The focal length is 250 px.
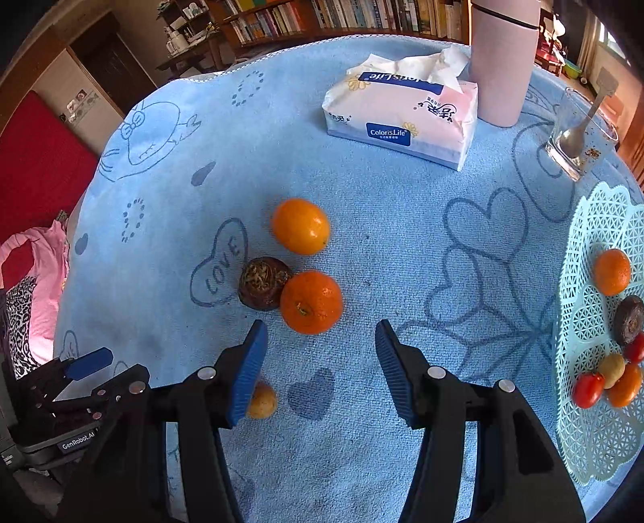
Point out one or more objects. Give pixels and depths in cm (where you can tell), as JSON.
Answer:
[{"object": "small yellow fruit", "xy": [263, 401], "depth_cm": 13.6}, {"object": "spoon", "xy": [580, 141]}, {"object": "pink tumbler", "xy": [502, 60]}, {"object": "dark brown fruit", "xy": [262, 283], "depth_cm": 16.2}, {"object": "mint lattice basket", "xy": [592, 434]}, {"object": "tissue pack", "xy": [400, 117], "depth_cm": 15.6}]

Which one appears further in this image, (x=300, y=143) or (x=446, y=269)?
(x=300, y=143)

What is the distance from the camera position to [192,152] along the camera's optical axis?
0.907ft

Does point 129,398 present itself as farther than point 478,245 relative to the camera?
No

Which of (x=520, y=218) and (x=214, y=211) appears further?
(x=214, y=211)

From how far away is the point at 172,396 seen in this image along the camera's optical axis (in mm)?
65

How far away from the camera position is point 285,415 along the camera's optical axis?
0.145 metres

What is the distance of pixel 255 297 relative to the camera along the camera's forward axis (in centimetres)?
16.2

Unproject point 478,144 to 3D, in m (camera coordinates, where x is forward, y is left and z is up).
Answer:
(0.173, -0.147, 0.110)

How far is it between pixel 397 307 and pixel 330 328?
0.046 metres

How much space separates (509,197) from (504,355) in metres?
0.119

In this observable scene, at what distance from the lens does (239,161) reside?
0.781 ft

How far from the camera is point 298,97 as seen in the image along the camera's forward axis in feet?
0.832

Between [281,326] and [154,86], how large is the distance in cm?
529.2

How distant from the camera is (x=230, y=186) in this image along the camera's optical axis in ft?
0.746

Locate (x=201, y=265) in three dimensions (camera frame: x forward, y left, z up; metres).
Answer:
(0.205, 0.106, -0.001)

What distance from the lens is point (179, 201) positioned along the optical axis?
0.245m

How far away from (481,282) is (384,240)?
0.074 m
